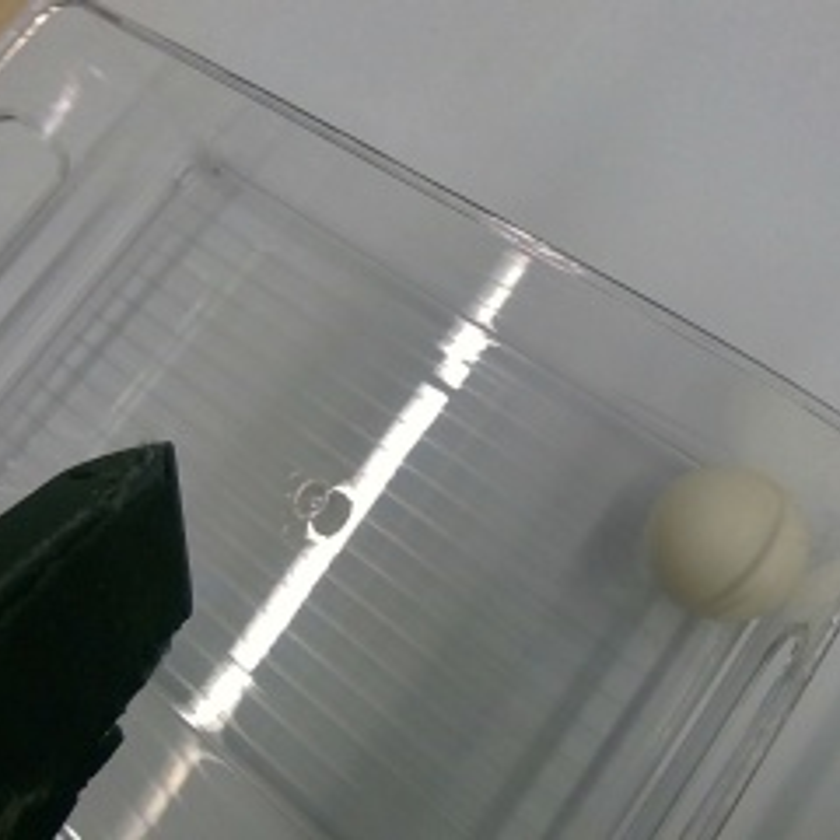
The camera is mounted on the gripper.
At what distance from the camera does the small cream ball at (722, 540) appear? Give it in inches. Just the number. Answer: 7.1
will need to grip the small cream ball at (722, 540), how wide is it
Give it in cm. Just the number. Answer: 3.7
